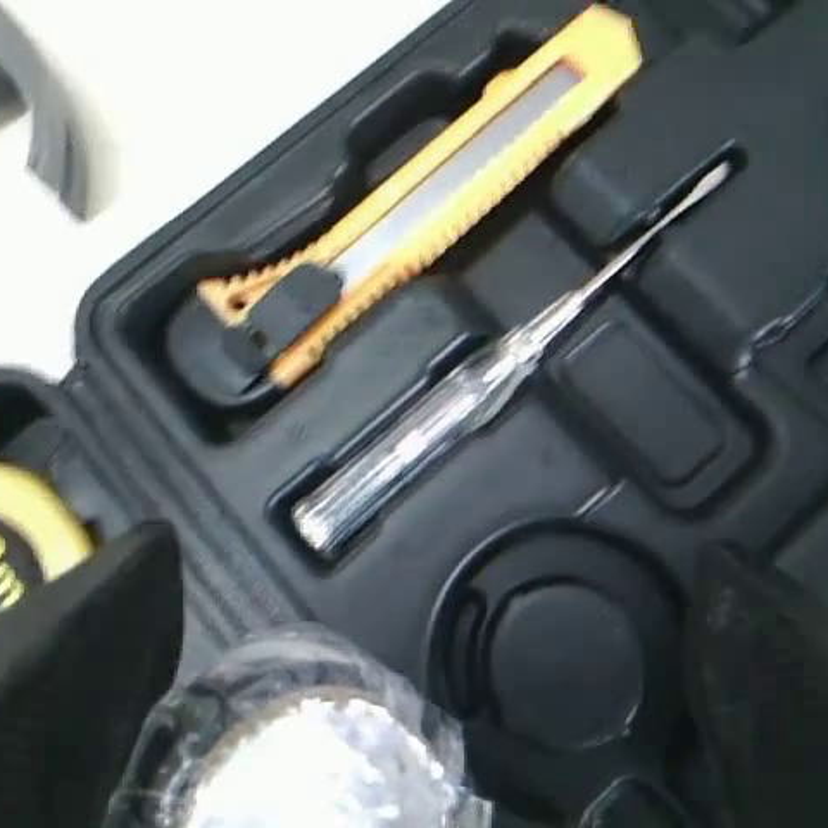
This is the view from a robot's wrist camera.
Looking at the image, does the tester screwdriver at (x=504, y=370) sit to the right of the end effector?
Yes

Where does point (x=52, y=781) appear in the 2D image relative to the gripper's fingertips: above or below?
Below

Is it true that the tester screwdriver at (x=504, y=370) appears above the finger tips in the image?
Yes

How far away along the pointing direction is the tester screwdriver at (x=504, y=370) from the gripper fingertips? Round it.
About 10 cm

